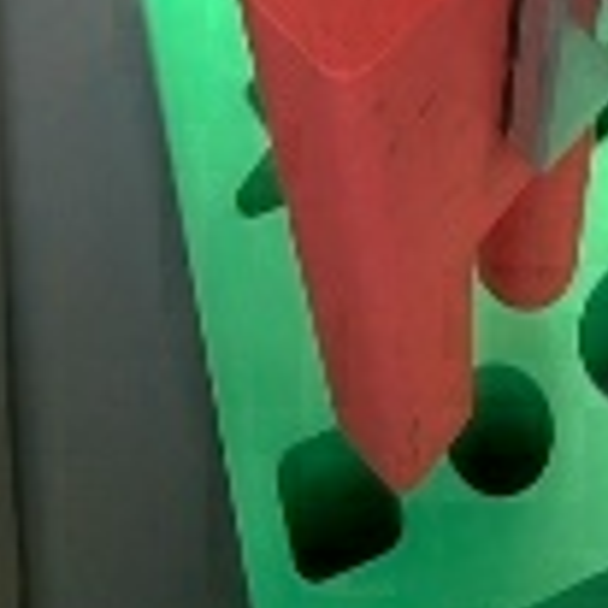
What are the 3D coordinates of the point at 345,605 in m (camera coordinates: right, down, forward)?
(0.010, 0.050, 0.210)

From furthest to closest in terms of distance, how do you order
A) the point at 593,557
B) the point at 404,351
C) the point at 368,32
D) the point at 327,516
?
the point at 327,516 → the point at 593,557 → the point at 404,351 → the point at 368,32

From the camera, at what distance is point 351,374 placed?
6.66 inches

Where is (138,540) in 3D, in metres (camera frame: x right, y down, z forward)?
(-0.046, 0.050, 0.276)

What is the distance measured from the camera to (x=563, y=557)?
20.7 cm

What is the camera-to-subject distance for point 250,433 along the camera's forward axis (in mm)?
229

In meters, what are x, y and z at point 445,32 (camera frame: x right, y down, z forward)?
(0.018, -0.026, 0.116)

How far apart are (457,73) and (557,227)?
0.239ft

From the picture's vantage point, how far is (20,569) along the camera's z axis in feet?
0.912

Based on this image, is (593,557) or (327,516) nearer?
(593,557)

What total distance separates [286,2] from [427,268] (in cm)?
4.6

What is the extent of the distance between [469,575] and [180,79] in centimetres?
13.9

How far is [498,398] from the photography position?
239mm

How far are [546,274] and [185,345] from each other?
135 mm

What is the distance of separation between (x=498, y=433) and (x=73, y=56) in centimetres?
19.9

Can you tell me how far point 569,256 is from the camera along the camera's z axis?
7.77 inches

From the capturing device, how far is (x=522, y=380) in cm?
22.9

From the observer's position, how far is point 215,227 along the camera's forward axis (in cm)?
25.5

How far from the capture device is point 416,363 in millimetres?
162

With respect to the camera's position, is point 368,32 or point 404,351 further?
point 404,351

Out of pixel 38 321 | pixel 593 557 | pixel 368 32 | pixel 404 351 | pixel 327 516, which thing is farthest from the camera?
pixel 38 321

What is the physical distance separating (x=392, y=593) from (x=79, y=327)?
0.461ft
